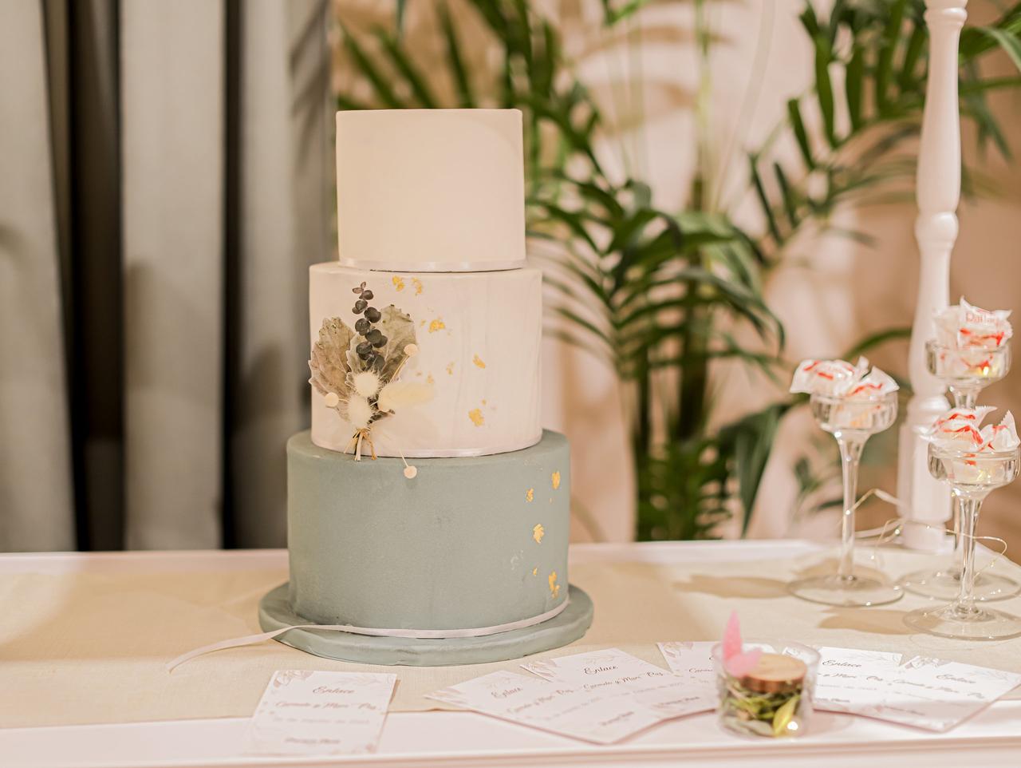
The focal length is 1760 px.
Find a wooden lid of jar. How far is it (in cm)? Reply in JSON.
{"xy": [775, 674], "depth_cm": 117.9}
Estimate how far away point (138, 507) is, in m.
1.774
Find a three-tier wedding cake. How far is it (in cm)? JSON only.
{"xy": [427, 412], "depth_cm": 132.7}
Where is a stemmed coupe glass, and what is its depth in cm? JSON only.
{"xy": [850, 445], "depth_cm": 147.3}
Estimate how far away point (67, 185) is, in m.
1.792
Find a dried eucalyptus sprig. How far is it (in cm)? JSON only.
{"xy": [365, 366], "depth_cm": 131.7}
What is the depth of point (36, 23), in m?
1.711
